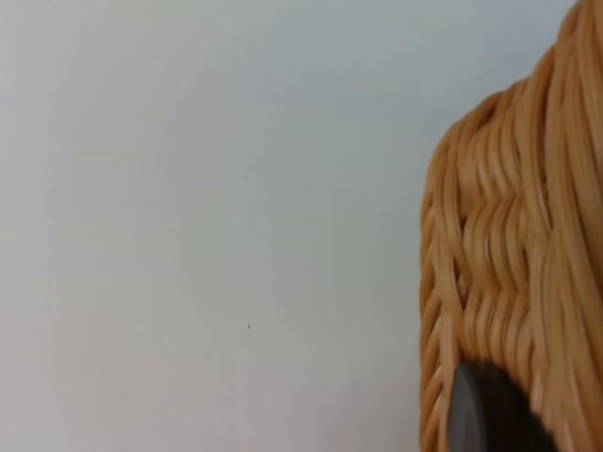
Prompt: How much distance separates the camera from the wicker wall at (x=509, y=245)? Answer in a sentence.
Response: The camera is separated from the wicker wall at (x=509, y=245) by 12.4cm.

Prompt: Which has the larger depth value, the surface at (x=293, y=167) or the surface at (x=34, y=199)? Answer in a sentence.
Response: Of the pair the surface at (x=293, y=167) and the surface at (x=34, y=199), the one farther out is the surface at (x=293, y=167).

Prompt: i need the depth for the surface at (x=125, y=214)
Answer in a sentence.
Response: The picture puts the surface at (x=125, y=214) at a depth of 20.3cm.

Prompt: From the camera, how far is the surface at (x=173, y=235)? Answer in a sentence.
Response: The picture puts the surface at (x=173, y=235) at a depth of 20.8cm.

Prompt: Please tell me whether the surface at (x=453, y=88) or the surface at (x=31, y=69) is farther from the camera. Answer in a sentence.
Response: Between the surface at (x=453, y=88) and the surface at (x=31, y=69), the more distant from the lens is the surface at (x=453, y=88).

